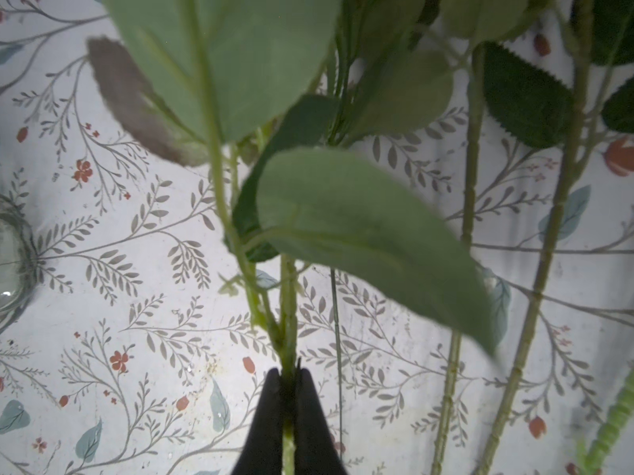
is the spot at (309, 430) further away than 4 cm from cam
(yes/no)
Yes
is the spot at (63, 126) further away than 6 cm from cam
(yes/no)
Yes
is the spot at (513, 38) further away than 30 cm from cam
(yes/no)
No
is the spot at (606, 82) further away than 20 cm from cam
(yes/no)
No
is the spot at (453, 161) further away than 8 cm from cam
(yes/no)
Yes
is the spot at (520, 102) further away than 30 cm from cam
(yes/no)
No
